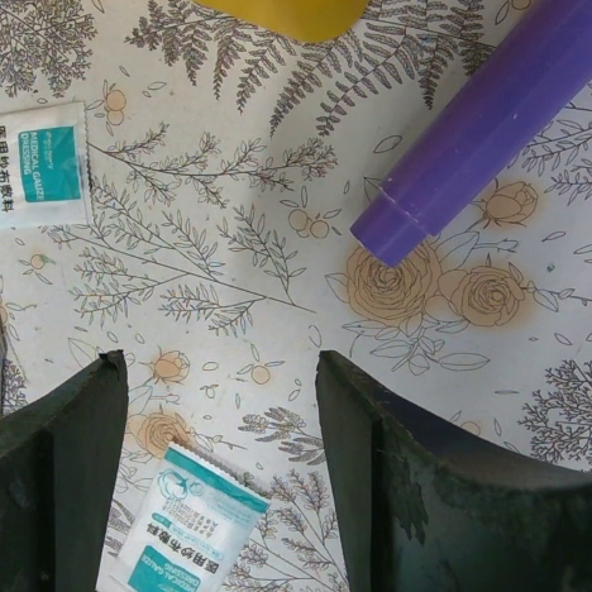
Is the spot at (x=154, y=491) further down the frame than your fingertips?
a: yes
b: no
a
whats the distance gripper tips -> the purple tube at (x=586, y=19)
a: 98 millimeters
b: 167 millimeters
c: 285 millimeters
b
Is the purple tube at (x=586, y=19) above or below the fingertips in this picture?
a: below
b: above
b
